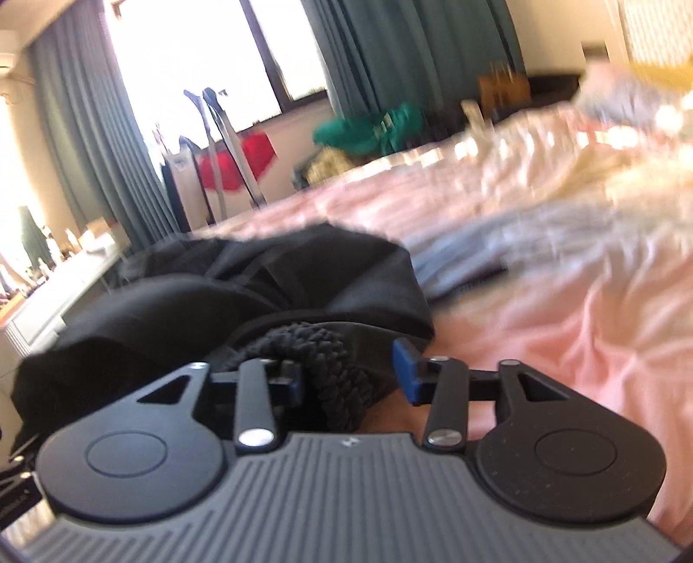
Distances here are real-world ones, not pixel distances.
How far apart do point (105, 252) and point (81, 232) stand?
1.659 ft

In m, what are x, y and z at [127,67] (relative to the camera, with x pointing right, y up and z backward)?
(-1.436, 1.287, -1.362)

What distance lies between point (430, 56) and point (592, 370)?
6.327 ft

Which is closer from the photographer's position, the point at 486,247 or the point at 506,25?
the point at 486,247

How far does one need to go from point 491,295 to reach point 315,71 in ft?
6.357

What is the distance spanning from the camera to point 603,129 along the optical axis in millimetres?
607

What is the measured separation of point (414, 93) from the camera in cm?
166.6

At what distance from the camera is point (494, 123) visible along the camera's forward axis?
1.148 metres

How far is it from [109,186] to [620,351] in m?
2.369

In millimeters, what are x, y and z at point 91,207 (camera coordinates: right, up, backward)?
(-1767, 417, -1617)

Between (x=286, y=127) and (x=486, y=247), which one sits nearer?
(x=486, y=247)

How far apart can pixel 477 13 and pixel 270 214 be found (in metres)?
1.929

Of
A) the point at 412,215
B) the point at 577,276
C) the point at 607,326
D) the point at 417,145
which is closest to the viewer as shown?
the point at 607,326

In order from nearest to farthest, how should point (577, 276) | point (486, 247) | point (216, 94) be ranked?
point (577, 276) < point (486, 247) < point (216, 94)

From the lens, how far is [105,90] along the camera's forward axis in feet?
4.343

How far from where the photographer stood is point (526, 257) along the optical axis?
0.321 m

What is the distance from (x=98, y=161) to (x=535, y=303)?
91.68 inches

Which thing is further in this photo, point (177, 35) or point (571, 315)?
point (177, 35)

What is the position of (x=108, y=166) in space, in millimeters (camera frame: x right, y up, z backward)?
(-1561, 658, -1546)

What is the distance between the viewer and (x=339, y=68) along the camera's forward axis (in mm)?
1536

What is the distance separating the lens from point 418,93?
5.476 feet

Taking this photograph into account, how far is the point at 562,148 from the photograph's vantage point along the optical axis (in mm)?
591

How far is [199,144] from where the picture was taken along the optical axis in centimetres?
182.6
